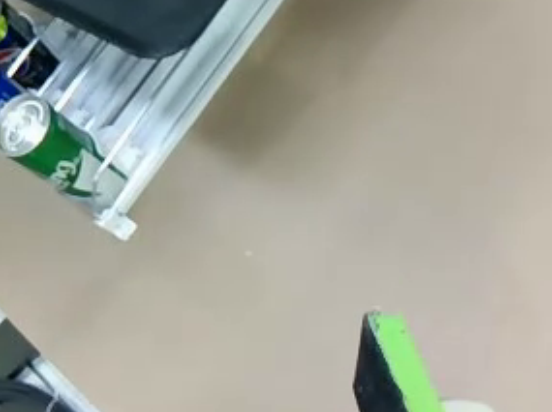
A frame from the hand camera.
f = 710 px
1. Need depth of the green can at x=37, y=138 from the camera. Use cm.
50.9
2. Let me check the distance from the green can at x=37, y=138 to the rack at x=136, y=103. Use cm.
16.1
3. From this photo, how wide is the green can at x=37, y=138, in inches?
1.8
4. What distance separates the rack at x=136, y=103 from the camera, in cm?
65.4
